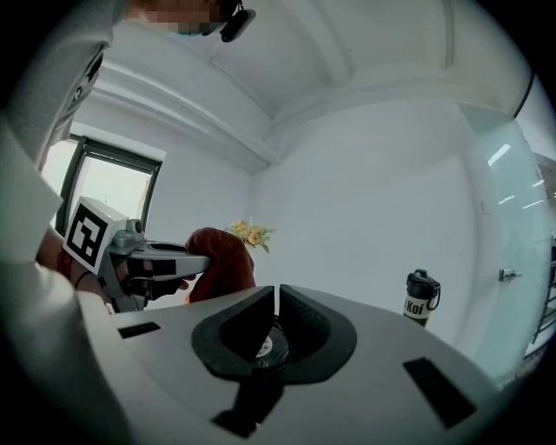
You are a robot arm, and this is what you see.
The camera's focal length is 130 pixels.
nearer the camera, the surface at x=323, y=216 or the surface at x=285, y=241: the surface at x=323, y=216
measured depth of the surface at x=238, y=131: 104.5 centimeters
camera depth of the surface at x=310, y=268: 98.9 centimeters
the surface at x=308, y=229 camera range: 106.1 centimeters
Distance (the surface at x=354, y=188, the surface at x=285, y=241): 73.1 centimeters
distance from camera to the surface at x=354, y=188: 87.2 centimeters
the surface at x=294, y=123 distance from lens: 141.4 centimeters
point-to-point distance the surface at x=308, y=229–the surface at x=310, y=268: 31.8 centimeters
